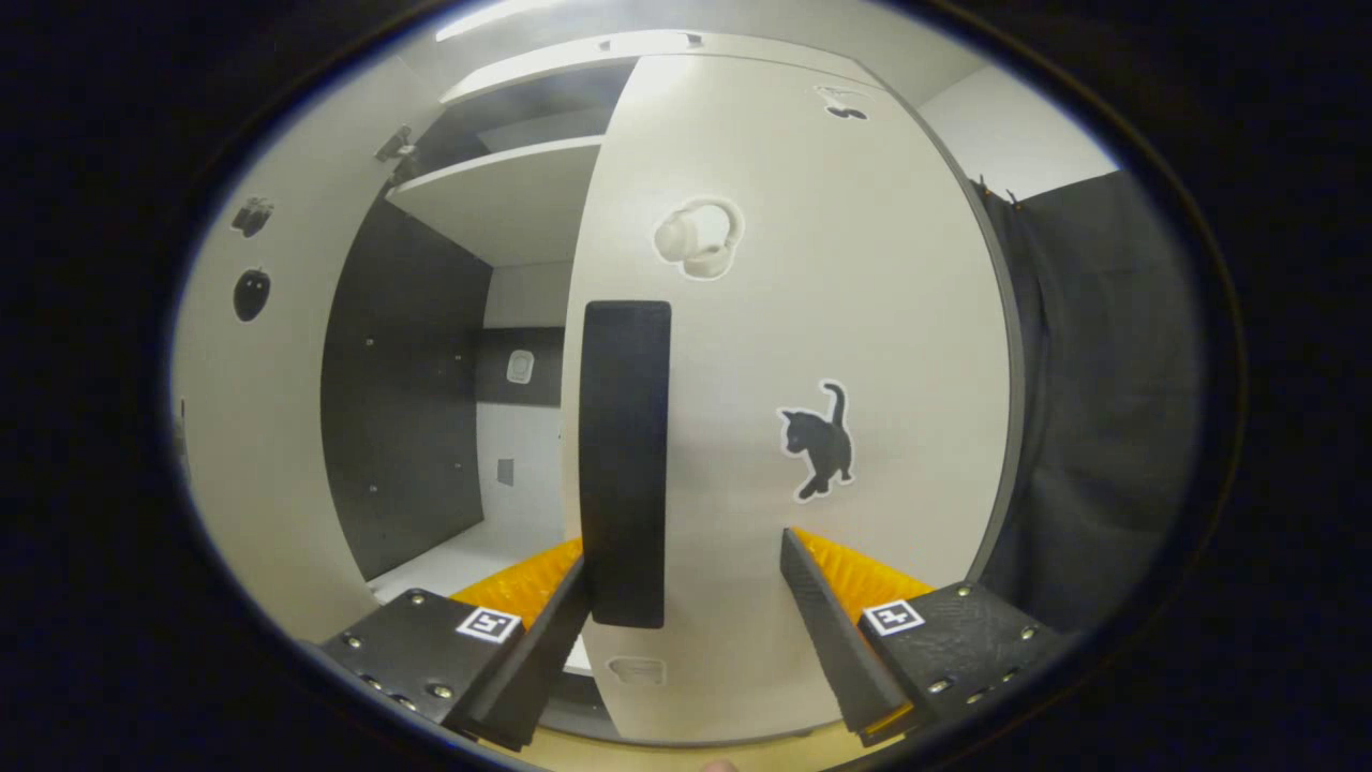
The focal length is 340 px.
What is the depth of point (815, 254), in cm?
13.9
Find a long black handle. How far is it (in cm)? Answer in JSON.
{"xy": [626, 333], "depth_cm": 10.5}
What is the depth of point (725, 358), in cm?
13.9
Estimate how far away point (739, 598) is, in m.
0.137
